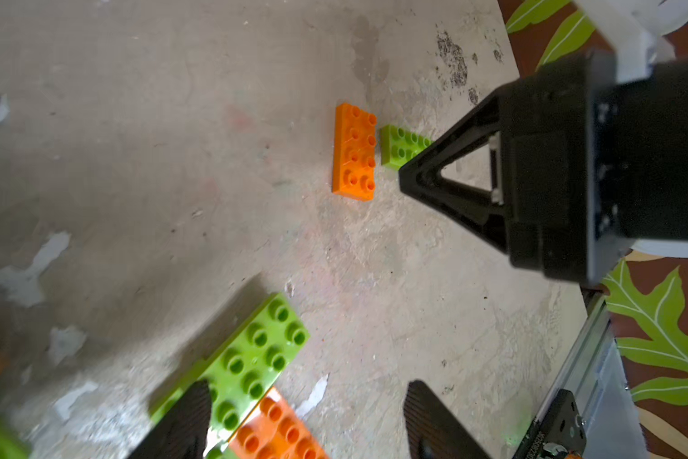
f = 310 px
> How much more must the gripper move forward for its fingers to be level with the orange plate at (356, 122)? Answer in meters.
0.173 meters
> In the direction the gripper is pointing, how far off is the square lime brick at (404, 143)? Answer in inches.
7.6 inches
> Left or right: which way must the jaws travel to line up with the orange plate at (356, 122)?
Right
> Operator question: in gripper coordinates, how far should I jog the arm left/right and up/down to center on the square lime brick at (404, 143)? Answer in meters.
0.077 meters to the right / 0.031 meters up
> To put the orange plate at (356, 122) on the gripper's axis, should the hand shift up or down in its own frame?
Up
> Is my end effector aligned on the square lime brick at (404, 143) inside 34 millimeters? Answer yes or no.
No
